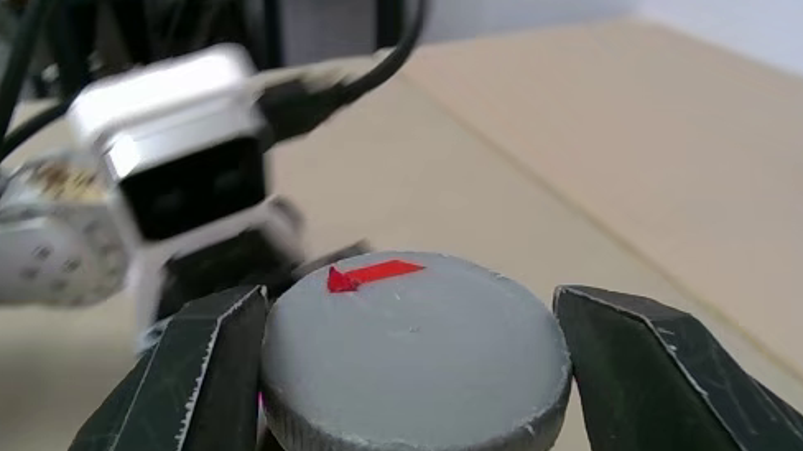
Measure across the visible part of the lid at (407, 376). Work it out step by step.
Physical size ≈ 4.4 cm
Edges: (264, 369), (570, 385)
Size in the image = sqrt((570 - 264)^2 + (385 - 369)^2) = 306 px
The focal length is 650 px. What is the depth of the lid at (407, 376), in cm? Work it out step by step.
Distance from the camera = focal length * physical size / size in the image = 650 * 4.4 / 306 = 9.3 cm
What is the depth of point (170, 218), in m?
0.192
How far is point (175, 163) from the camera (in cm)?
17.9
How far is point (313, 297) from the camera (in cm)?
11.1
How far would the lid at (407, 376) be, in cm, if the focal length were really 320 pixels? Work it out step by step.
Distance from the camera = focal length * physical size / size in the image = 320 * 4.4 / 306 = 4.6 cm
